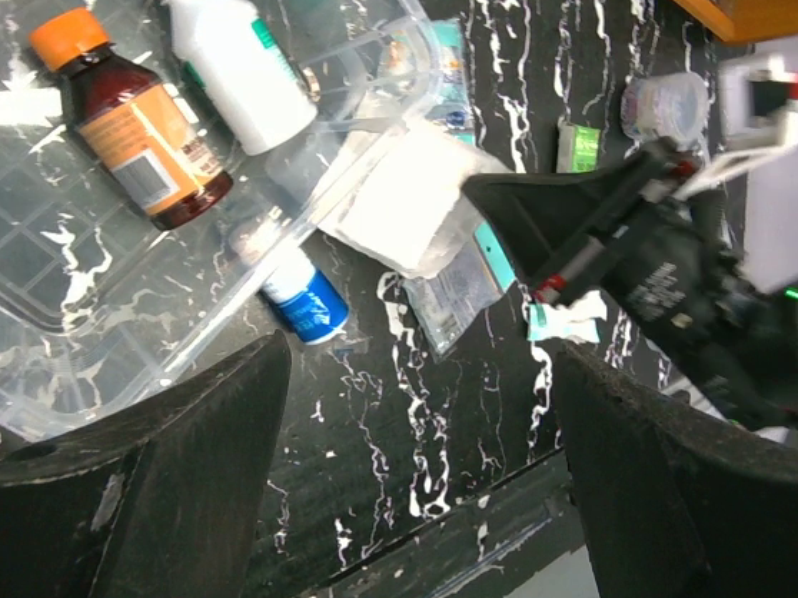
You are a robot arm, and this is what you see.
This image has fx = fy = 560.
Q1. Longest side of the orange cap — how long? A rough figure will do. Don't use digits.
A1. three centimetres

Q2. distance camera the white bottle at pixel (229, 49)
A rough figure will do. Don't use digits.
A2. twenty-seven centimetres

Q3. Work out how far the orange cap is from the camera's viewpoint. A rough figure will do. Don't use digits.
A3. twenty-three centimetres

